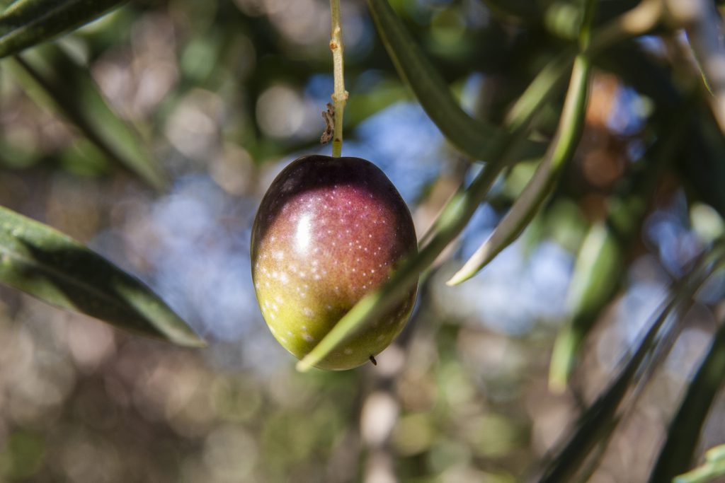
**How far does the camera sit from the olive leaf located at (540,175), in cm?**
11.8 centimetres

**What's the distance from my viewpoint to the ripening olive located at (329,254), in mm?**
113 millimetres

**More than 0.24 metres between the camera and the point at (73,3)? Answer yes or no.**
no

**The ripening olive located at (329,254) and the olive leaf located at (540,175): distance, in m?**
0.025 metres

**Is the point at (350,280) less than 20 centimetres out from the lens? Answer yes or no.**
yes

